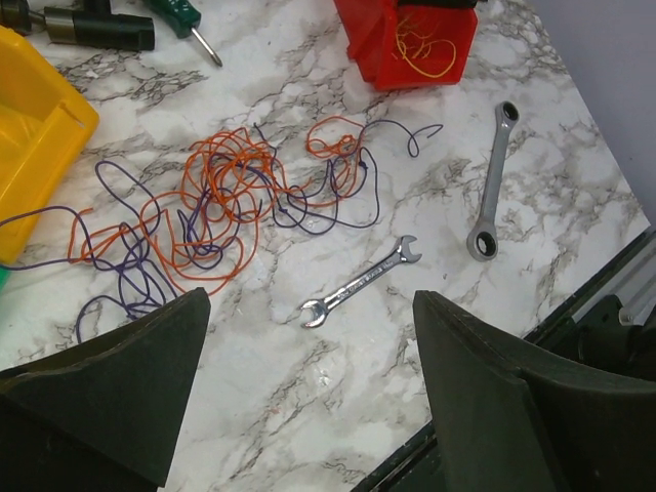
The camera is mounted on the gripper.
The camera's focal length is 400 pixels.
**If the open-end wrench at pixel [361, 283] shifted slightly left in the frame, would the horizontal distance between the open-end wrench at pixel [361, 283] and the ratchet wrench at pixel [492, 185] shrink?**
no

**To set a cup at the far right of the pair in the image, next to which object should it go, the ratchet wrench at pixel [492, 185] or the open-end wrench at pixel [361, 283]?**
the ratchet wrench

